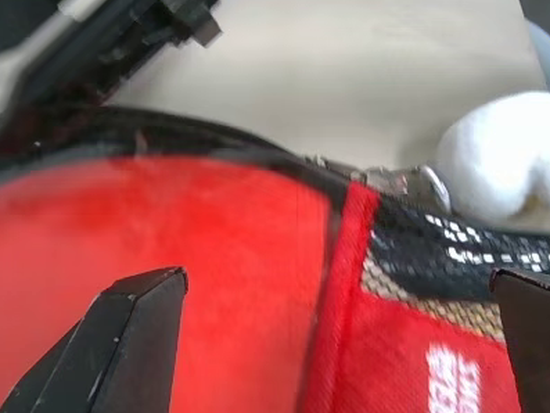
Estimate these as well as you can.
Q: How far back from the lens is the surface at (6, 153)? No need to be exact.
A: 0.20 m.
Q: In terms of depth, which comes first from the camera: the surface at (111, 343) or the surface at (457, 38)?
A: The surface at (111, 343).
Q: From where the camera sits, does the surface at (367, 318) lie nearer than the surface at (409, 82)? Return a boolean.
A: True
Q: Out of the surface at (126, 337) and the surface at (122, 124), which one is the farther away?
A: The surface at (122, 124).
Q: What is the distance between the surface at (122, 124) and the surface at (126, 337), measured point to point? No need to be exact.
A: 0.16 m.
